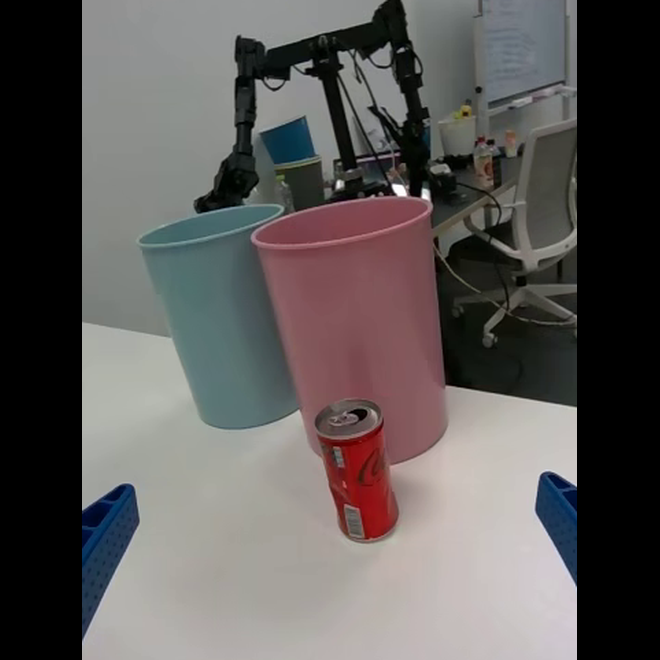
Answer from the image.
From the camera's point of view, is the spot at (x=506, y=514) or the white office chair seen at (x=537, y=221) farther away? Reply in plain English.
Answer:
When the white office chair seen at (x=537, y=221) and the spot at (x=506, y=514) are compared by camera distance, the farther is the white office chair seen at (x=537, y=221).
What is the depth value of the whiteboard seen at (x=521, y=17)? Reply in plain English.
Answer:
From the viewpoint of this photo, the whiteboard seen at (x=521, y=17) is 11.8 ft away.
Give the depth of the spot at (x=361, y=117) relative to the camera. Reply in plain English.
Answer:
From where the picture was taken, the spot at (x=361, y=117) is about 8.9 ft away.
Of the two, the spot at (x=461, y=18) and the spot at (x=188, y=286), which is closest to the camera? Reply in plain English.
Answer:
In the depth comparison of the spot at (x=461, y=18) and the spot at (x=188, y=286), the closer one is the spot at (x=188, y=286).
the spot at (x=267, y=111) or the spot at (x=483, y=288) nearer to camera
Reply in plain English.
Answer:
Checking the spot at (x=267, y=111) against the spot at (x=483, y=288), the one with less depth is the spot at (x=267, y=111).
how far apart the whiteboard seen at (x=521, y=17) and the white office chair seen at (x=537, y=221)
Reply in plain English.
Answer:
The whiteboard seen at (x=521, y=17) and the white office chair seen at (x=537, y=221) are 6.8 ft apart.
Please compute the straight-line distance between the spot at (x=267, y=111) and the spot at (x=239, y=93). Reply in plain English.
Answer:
The spot at (x=267, y=111) and the spot at (x=239, y=93) are 4.1 ft apart.
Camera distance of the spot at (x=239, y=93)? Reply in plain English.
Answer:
The z-distance from the camera to the spot at (x=239, y=93) is 3.4 ft.
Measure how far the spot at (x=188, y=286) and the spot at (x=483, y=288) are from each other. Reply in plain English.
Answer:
Between the spot at (x=188, y=286) and the spot at (x=483, y=288), the distance is 8.8 ft.
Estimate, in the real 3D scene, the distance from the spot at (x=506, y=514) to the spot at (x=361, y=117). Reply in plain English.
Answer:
As the crow flies, the spot at (x=506, y=514) to the spot at (x=361, y=117) is 8.5 ft.
